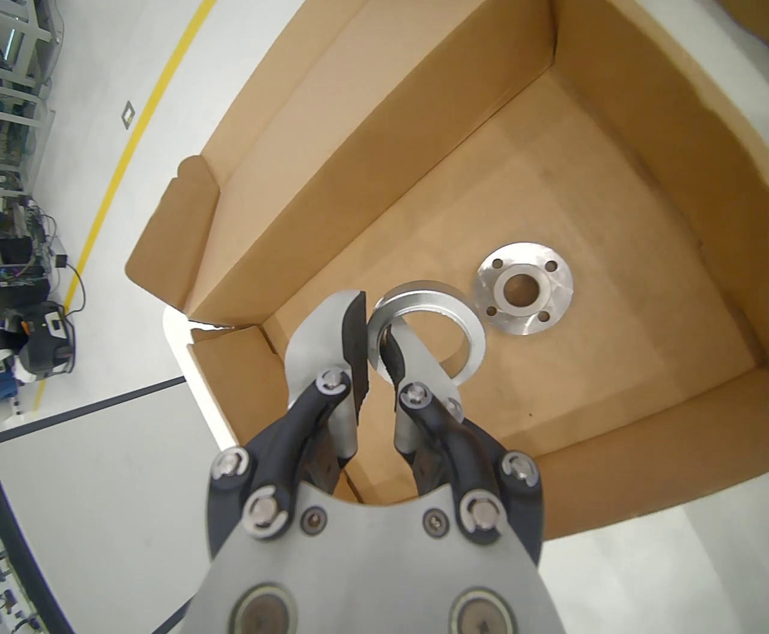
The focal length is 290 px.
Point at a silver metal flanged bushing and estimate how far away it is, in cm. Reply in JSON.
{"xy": [543, 274], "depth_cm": 15.5}
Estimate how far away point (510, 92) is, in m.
0.160
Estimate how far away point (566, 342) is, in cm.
17.2
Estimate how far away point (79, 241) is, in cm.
203.3
